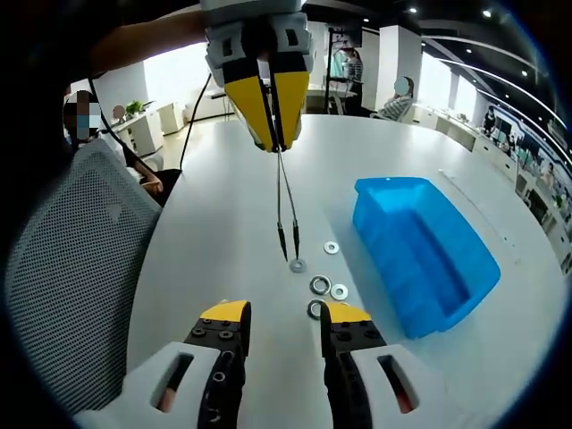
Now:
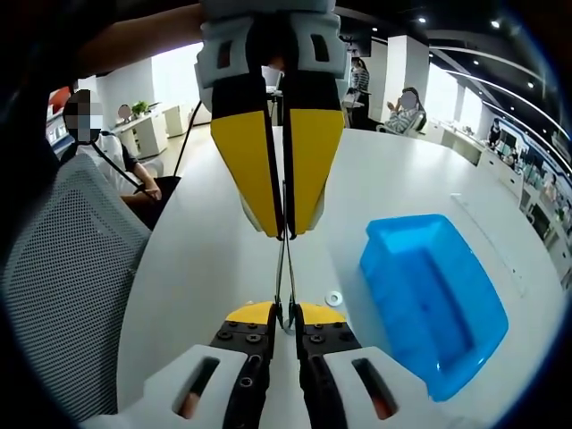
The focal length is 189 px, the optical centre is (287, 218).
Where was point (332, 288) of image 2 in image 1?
[329, 239]
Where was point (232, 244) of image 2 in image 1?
[238, 209]
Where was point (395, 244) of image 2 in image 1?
[384, 202]
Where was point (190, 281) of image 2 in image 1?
[201, 241]
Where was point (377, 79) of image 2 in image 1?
[370, 69]
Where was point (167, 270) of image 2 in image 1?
[179, 235]
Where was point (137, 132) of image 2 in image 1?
[132, 132]
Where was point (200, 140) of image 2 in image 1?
[196, 136]
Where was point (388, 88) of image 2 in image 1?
[381, 78]
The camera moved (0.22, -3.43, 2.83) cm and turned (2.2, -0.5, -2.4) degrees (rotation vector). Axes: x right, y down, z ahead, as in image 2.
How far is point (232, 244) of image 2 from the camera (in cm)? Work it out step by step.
Match in image 1: (238, 209)
Lens distortion: small
Without the rotation = (238, 209) rotated by (-2.2, 0.5, 2.4) degrees = (240, 214)
Shift in y = 214 - 244 = -30 px
Pixels from centre = 214 - 218 = -4 px
Depth = (focal length * move down - pixels from centre * move ahead) / shift = (189 * (-3.43) - (-4) * 2.83) / (-30) = (-648.27 - (-11.32)) / (-30) = -636.95 / (-30) = 21.2 cm
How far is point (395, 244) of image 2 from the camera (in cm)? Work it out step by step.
Match in image 1: (384, 202)
Lens distortion: too large to triangulate
Depth by eye ~ 17.9 cm
